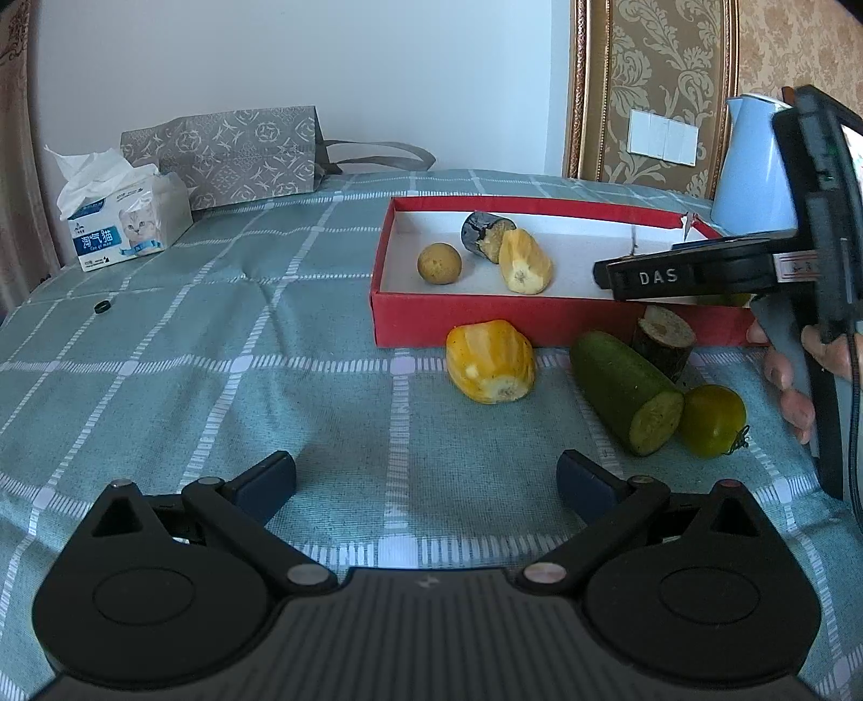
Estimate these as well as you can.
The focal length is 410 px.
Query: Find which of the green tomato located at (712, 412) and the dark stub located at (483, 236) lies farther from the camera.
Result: The dark stub.
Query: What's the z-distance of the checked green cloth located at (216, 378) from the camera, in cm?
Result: About 19.8 cm.
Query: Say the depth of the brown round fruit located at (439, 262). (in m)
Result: About 0.257 m.
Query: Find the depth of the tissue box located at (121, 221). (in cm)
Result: About 31.9 cm.
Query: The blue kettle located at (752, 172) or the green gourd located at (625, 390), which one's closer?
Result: The green gourd.
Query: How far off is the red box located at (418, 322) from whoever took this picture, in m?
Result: About 0.207 m.
